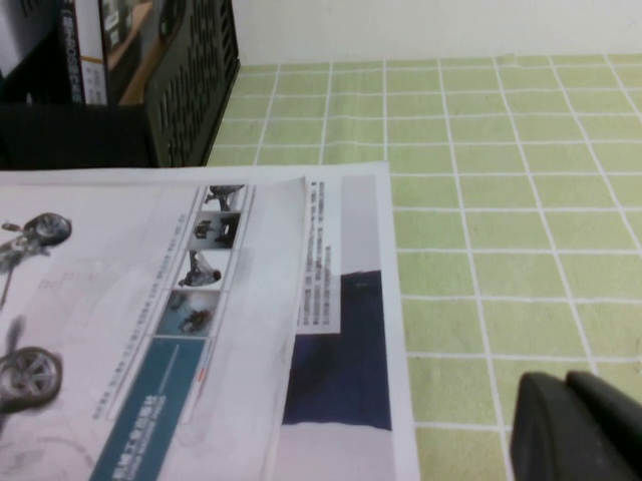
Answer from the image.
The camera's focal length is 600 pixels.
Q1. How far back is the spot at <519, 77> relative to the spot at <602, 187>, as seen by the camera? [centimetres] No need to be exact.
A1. 11

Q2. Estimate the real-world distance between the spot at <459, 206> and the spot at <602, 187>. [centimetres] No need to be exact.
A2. 10

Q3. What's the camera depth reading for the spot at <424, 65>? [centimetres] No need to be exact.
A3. 56

